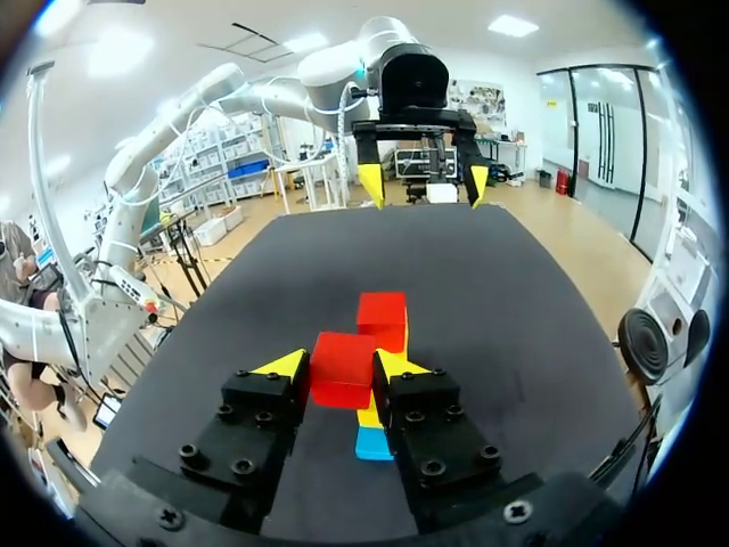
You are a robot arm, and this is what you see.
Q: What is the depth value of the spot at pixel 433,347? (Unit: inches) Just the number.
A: 9.9
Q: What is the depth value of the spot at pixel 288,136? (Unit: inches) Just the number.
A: 152.8
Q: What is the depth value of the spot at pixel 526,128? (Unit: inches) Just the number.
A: 121.0
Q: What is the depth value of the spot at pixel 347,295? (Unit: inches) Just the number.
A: 13.8
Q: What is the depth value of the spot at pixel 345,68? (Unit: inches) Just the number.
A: 10.9
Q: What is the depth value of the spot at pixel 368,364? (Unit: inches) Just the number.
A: 3.9
